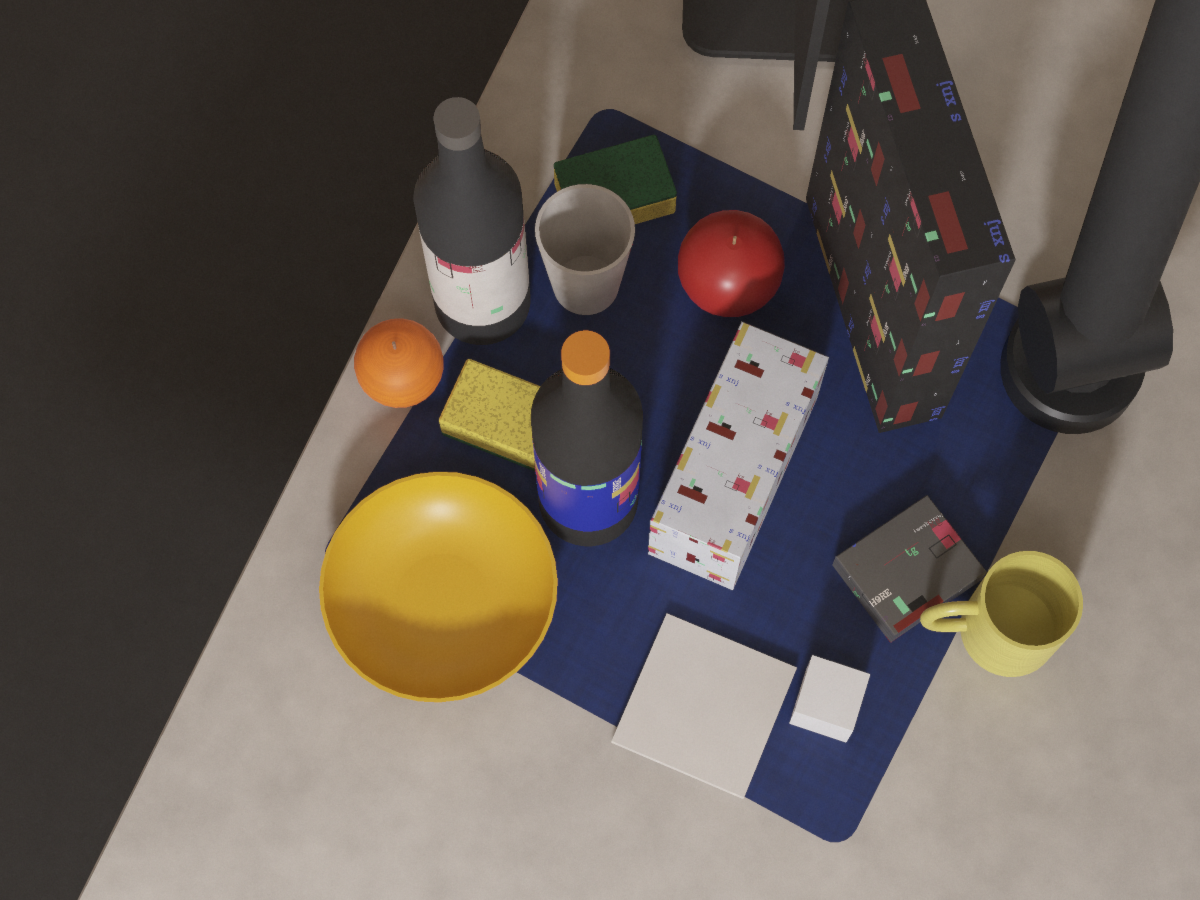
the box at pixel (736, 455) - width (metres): 0.07
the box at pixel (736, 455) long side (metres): 0.18
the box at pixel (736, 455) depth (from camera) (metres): 1.47
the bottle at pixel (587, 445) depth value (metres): 1.35
